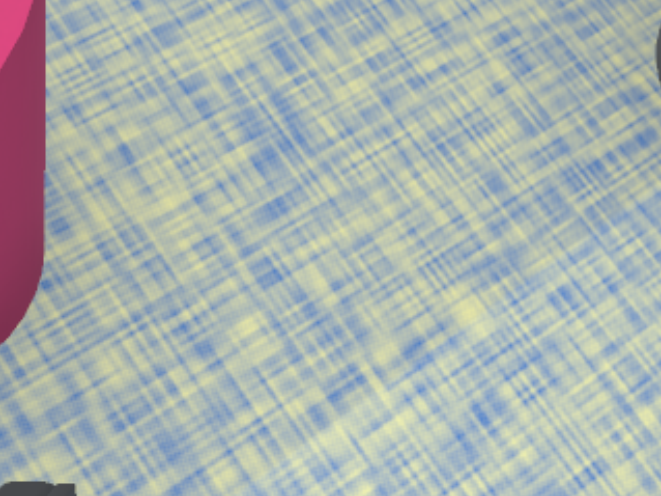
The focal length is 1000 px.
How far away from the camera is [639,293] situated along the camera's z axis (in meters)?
0.175

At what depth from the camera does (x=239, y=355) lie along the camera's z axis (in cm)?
16.2

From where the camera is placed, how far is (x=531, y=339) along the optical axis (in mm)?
169

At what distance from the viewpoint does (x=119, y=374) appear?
0.158 meters

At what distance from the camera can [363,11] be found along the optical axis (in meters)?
0.191
